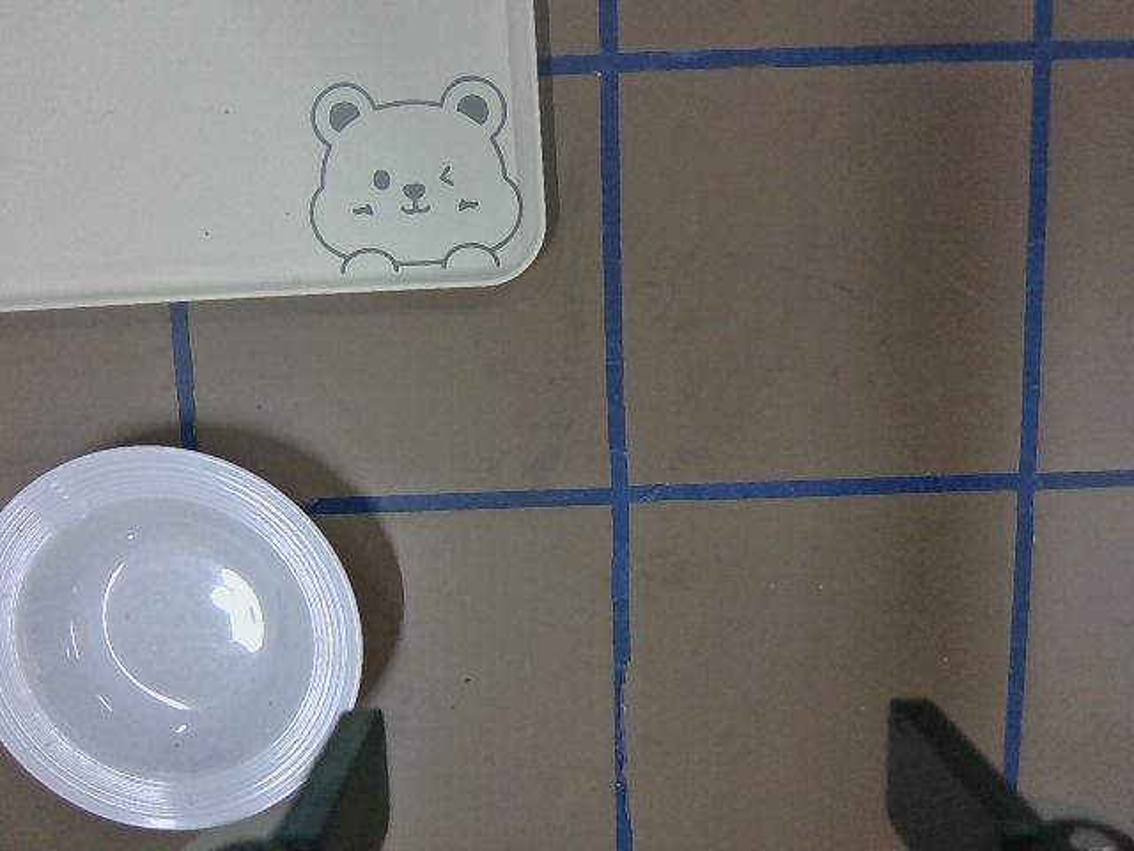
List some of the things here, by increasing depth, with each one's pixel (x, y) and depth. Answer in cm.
1. white plastic tray: [199, 149], 44.5 cm
2. white plate: [179, 642], 47.7 cm

